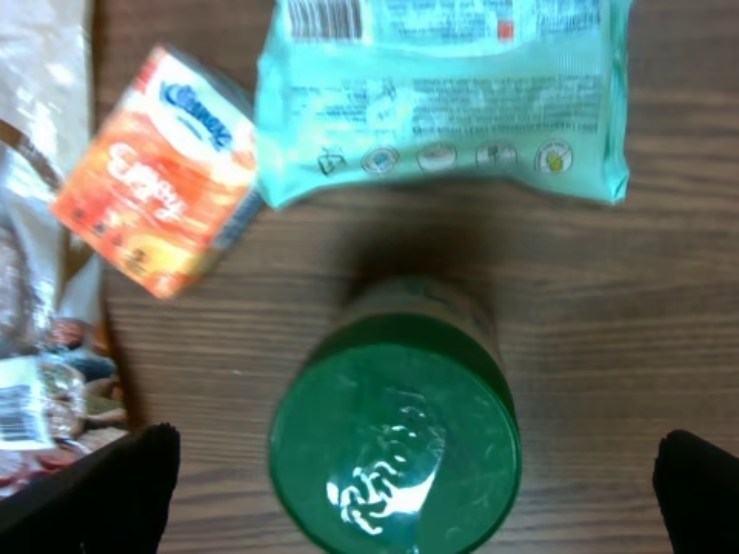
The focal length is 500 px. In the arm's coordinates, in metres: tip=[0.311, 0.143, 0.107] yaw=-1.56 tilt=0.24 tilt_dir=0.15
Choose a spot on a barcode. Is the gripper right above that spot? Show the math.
Barcode: at (8, 399)
Spot straight below the gripper: (420, 425)
Error right in the image ≈ -0.160 m
Error up in the image ≈ -0.031 m (as if seen from straight overhead; perspective puts the point's pixel above the landing spot)
Image right, in the arm's axes = (cos(yaw), sin(yaw)) = (cos(-1.56), sin(-1.56)) = (0.011, -1.000)
Image up, in the arm's axes = (-sin(yaw), cos(yaw)) = (1.000, 0.011)
Move = error right × image right + error up × image up = -0.160 × (0.011, -1.000) + (-0.031) × (1.000, 0.011) = (-0.033, 0.160) m
New position = tip + move = (0.311, 0.143) + (-0.033, 0.160) = (0.278, 0.303) m
Length of the move = √((-0.033)² + 0.160²) = 0.163 m
Lined up (within 0.02 m)? 0.163 ≥ 0.02, so no
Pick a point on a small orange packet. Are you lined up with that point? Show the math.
Small orange packet: at (157, 202)
Spot straight below the gripper: (420, 425)
Error right in the image ≈ -0.096 m
Error up in the image ≈ 0.043 m
Image right, in the arm's axes = (cos(yaw), sin(yaw)) = (cos(-1.56), sin(-1.56)) = (0.011, -1.000)
Image up, in the arm's axes = (-sin(yaw), cos(yaw)) = (1.000, 0.011)
Move = error right × image right + error up × image up = -0.096 × (0.011, -1.000) + 0.043 × (1.000, 0.011) = (0.042, 0.096) m
New position = tip + move = (0.311, 0.143) + (0.042, 0.096) = (0.353, 0.239) m
Length of the move = √(0.042² + 0.096²) = 0.105 m
Lined up (within 0.02 m)? 0.105 ≥ 0.02, so no
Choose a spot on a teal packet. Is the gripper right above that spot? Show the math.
Teal packet: at (417, 90)
Spot straight below the gripper: (420, 425)
Error right in the image ≈ -0.004 m
Error up in the image ≈ 0.080 m
Image right, in the arm's axes = (cos(yaw), sin(yaw)) = (cos(-1.56), sin(-1.56)) = (0.011, -1.000)
Image up, in the arm's axes = (-sin(yaw), cos(yaw)) = (1.000, 0.011)
Move = error right × image right + error up × image up = -0.004 × (0.011, -1.000) + 0.080 × (1.000, 0.011) = (0.080, 0.005) m
New position = tip + move = (0.311, 0.143) + (0.080, 0.005) = (0.391, 0.148) m
Length of the move = √(0.080² + 0.005²) = 0.080 m
Lined up (within 0.02 m)? 0.080 ≥ 0.02, so no
